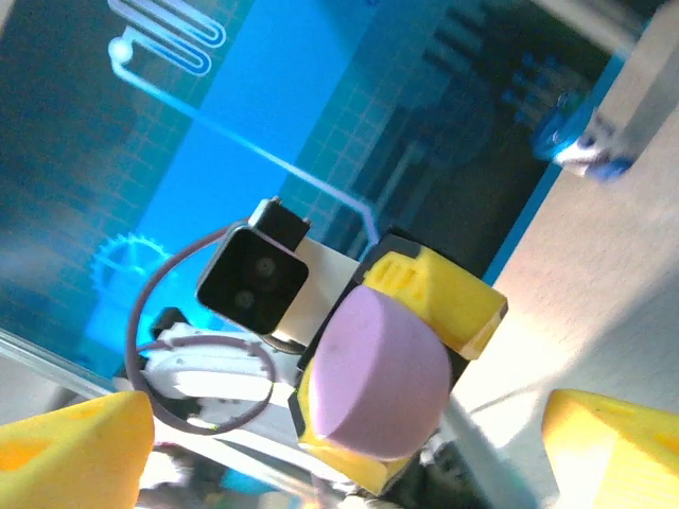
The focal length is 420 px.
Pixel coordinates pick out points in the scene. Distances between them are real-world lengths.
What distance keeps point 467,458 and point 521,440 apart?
9.8 cm

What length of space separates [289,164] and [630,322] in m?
0.56

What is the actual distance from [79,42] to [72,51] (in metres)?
0.02

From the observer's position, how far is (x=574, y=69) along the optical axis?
75.8 cm

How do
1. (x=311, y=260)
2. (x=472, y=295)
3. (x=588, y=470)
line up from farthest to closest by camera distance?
(x=311, y=260) → (x=472, y=295) → (x=588, y=470)

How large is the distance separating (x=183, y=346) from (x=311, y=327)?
0.23 m

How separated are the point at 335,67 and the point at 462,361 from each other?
0.71m

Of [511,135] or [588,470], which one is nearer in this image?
[588,470]

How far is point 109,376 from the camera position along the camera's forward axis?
2.530 ft

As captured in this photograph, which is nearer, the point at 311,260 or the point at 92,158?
the point at 311,260

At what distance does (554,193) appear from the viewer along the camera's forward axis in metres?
0.69

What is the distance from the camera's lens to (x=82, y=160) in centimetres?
72.0

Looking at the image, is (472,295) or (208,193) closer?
(472,295)

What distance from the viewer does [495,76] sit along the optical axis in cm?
75.0

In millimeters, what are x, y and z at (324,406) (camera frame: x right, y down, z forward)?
(-4, 39, 109)

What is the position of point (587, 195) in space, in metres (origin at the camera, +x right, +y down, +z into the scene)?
(0.357, -0.092, 0.597)

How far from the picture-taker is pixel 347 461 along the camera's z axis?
0.442 feet

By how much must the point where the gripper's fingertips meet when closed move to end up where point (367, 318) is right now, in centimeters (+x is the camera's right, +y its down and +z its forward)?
(0.6, -1.9, 1.8)

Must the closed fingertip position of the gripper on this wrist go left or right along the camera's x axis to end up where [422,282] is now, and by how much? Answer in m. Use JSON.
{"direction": "right", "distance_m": 0.024}

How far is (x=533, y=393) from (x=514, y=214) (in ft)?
1.29

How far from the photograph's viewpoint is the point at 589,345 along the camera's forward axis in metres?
0.45

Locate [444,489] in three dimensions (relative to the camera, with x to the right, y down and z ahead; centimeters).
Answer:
(11.7, 26.3, 46.9)

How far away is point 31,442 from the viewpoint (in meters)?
0.07

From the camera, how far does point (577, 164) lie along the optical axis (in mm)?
555

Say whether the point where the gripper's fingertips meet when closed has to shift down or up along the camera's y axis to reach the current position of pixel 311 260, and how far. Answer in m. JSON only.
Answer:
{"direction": "up", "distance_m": 0.034}

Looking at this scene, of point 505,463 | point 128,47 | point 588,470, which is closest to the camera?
point 588,470

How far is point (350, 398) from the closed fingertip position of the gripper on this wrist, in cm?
0.5
